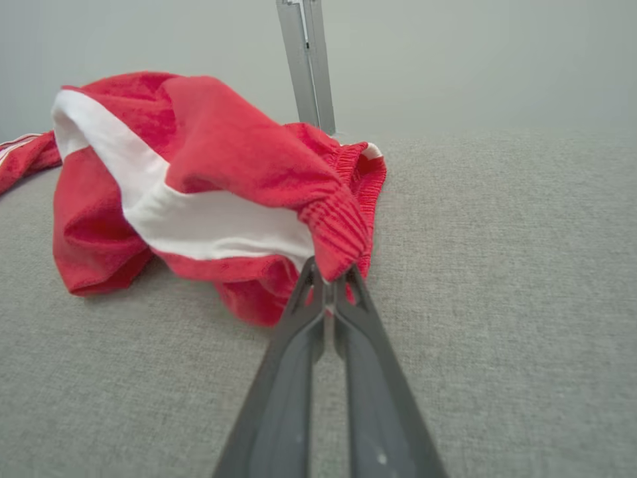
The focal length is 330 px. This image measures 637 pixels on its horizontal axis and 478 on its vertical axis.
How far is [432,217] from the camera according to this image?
210mm

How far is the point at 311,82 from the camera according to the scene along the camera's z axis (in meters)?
0.612

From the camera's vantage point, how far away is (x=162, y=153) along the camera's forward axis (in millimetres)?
142

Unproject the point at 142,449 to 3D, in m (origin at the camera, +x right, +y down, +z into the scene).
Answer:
(-0.073, 0.087, 0.133)

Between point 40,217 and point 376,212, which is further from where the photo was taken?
point 40,217

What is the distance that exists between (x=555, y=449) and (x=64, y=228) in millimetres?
230

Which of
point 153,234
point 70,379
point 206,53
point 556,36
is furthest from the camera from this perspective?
point 206,53

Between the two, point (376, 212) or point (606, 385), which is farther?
point (376, 212)

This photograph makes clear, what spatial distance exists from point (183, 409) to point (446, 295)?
0.436 feet

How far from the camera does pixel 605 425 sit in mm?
115

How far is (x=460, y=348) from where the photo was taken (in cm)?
14.3

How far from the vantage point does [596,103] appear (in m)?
0.525

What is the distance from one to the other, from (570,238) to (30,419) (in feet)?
0.960

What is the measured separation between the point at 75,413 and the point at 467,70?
64.4cm

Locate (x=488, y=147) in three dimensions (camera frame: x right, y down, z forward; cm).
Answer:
(14.8, -8.0, 28.3)

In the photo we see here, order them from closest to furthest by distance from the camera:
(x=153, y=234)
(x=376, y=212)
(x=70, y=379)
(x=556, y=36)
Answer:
(x=153, y=234), (x=70, y=379), (x=376, y=212), (x=556, y=36)

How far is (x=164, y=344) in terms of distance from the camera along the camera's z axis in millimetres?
167

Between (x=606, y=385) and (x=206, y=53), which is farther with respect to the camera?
(x=206, y=53)

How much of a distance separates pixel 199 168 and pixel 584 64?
647 millimetres

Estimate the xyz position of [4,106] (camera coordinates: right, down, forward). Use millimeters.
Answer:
(-823, -348, 818)

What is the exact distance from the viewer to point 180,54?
63.4 cm

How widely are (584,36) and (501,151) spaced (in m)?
0.392

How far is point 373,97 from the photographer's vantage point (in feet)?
1.982
